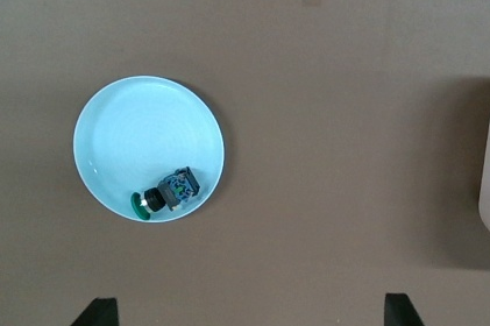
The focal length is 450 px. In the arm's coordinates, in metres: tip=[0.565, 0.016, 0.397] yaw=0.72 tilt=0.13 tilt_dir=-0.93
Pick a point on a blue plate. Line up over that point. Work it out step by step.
Blue plate: at (143, 128)
Going straight down, the gripper lands at: (277, 113)
Offset right in the picture: about -0.168 m
Offset up in the picture: about -0.015 m
Picture right, in the arm's axes = (cos(yaw), sin(yaw)) = (cos(0.72), sin(0.72)) = (0.752, 0.659)
Picture up, in the arm's axes = (-sin(yaw), cos(yaw)) = (-0.659, 0.752)
Move = offset right * picture right + offset up * picture up = -0.168 * (0.752, 0.659) + (-0.015) * (-0.659, 0.752) = (-0.116, -0.122) m
New position = tip + move = (0.565, 0.016) + (-0.116, -0.122) = (0.449, -0.106) m
Length of the move = sqrt((-0.116)^2 + (-0.122)^2) = 0.168 m
Lined up before moving (within 0.02 m)? 0.168 >= 0.02, so no
